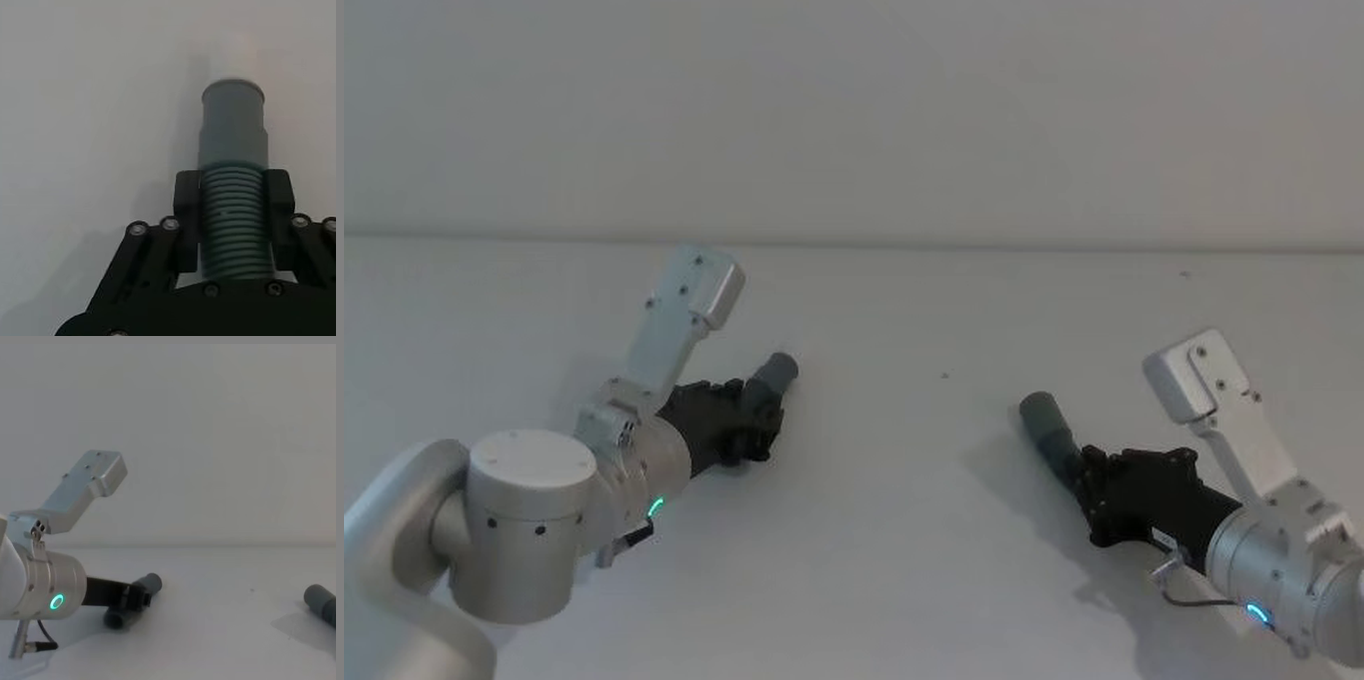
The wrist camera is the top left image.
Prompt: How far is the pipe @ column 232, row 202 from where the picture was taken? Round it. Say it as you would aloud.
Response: fifteen centimetres

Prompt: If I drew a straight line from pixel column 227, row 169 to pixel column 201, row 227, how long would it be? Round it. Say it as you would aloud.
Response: two centimetres

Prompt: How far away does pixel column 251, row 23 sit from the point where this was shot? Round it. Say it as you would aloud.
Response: twenty-one centimetres

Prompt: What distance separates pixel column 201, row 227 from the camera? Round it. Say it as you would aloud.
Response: fifteen centimetres

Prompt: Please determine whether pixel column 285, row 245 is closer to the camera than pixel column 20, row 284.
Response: yep

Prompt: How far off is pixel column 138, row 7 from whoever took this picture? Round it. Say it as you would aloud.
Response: twenty-four centimetres

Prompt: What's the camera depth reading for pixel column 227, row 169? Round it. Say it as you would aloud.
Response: sixteen centimetres

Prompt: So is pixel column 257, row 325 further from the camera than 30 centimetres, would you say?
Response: nope

